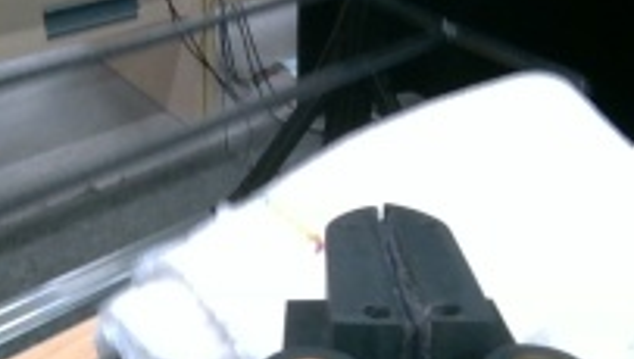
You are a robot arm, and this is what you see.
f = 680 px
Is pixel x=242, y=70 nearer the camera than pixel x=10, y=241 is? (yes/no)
No.
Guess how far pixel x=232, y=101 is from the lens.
185 cm.
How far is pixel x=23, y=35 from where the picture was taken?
135 cm.
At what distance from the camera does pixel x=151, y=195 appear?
157 cm.
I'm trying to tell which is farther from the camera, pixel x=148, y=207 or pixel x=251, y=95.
Pixel x=251, y=95.
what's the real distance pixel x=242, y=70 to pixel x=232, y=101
9 cm.
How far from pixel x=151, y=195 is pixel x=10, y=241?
32 cm.
